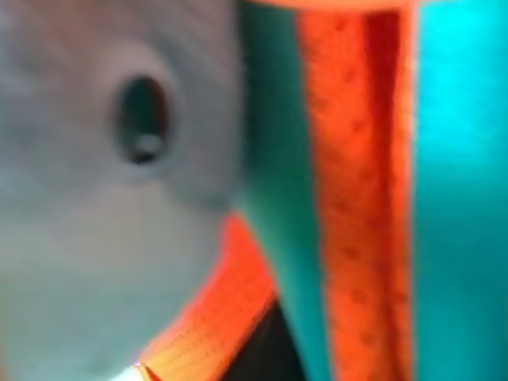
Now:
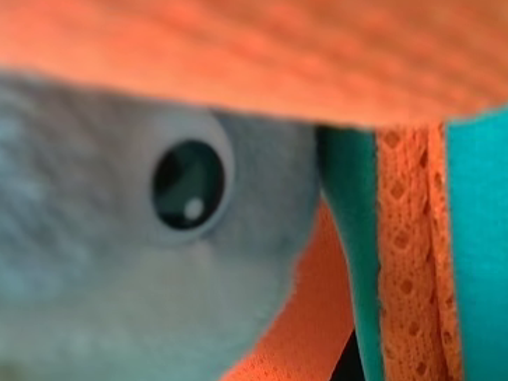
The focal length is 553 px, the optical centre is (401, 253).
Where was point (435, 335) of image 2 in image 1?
moved
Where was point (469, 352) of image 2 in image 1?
moved
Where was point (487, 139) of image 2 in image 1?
moved
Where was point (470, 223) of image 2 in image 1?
moved
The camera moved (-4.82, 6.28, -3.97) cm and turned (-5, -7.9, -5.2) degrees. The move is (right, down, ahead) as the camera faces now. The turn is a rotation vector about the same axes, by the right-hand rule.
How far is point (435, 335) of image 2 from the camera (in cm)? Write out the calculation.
In image 1: it moved, so can't triangulate
Estimated depth ~ 6.8 cm
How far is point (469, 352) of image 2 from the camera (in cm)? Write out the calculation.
In image 1: it moved, so can't triangulate
Estimated depth ~ 6.7 cm
